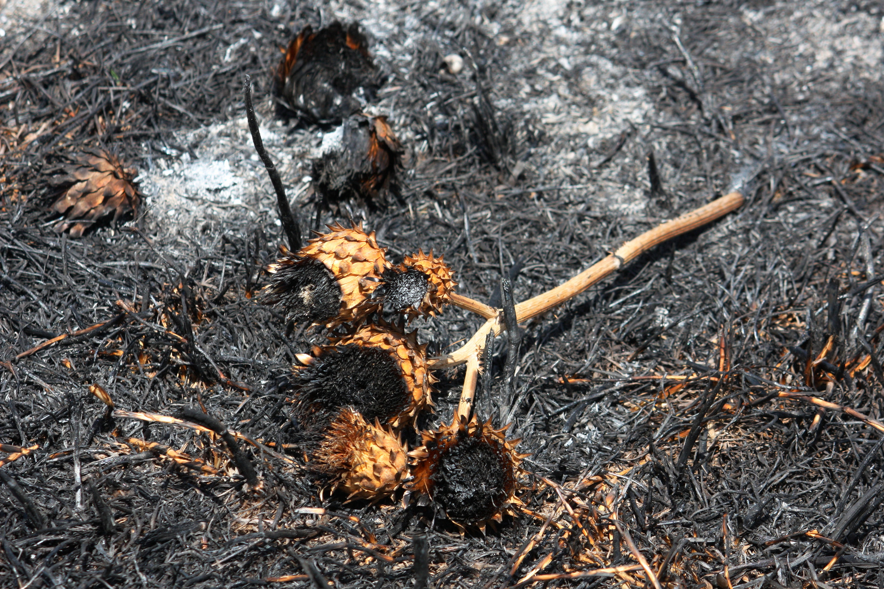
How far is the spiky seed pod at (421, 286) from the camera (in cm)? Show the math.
Endpoints: (387, 283), (457, 283)
Physical size ≈ 27.4 cm
Size in the image = 457 − 387 = 70 px
Focal length ≈ 610 px
Distance from the camera = focal length × physical size / size in the image = 610 × 27.4 / 70 = 238.8 cm
